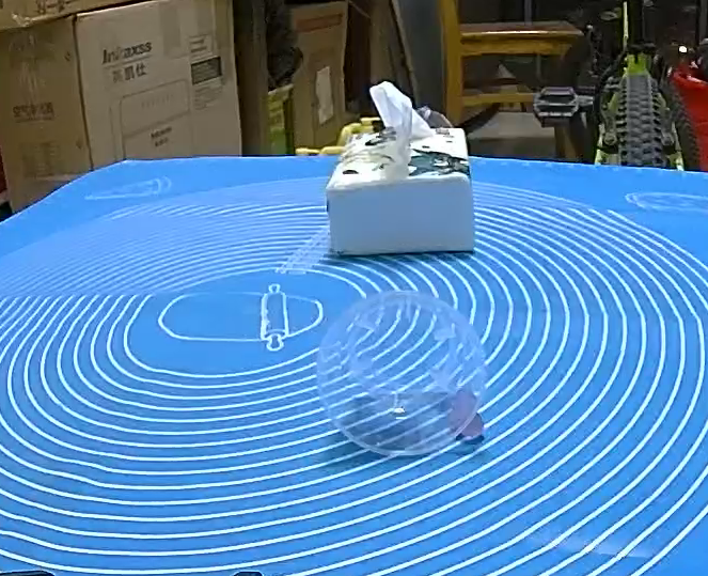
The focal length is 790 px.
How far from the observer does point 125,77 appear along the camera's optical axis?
1.20m

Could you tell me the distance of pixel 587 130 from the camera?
4.158 ft

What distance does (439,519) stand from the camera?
26.7 cm

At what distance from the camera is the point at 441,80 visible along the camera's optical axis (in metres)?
2.21

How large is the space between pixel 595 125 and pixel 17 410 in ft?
3.56

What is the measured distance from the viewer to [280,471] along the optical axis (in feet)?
1.00

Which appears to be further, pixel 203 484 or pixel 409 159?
pixel 409 159

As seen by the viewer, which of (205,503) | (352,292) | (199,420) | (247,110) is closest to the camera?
(205,503)

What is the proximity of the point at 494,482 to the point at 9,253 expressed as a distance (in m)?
0.47

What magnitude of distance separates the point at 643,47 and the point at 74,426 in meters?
1.08

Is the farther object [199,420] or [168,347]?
[168,347]

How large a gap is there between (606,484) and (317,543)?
0.11 meters

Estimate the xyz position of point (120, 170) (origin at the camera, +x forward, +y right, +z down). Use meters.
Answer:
(0.811, -0.247, -0.126)

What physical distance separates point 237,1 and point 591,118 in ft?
2.23

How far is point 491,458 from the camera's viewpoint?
296mm

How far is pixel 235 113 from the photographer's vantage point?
58.38 inches

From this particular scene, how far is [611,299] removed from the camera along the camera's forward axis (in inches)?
16.45

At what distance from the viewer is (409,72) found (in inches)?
88.30

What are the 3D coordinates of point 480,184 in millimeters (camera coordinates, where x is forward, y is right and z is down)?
(632, 98, -83)

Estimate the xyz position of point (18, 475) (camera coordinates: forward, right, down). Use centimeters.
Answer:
(31.9, -14.7, 7.4)

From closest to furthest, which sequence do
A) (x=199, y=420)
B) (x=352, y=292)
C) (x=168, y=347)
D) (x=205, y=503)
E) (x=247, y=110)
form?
(x=205, y=503) < (x=199, y=420) < (x=168, y=347) < (x=352, y=292) < (x=247, y=110)

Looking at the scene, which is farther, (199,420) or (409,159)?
(409,159)

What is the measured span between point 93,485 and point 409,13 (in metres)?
2.08
